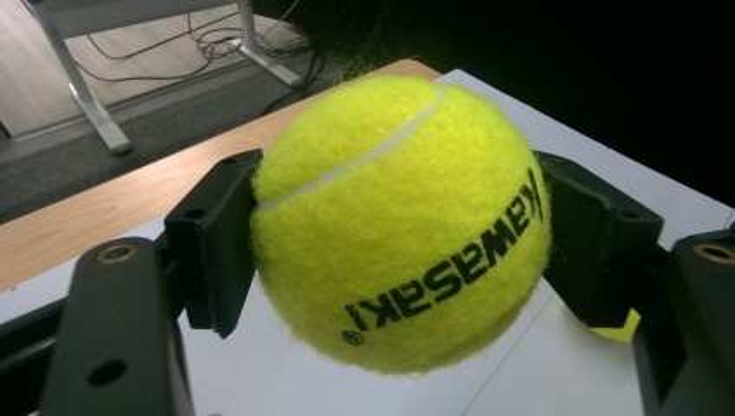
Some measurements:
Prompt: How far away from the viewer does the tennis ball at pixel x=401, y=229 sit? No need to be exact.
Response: 7 centimeters

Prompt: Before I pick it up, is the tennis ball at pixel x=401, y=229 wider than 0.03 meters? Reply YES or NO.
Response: YES

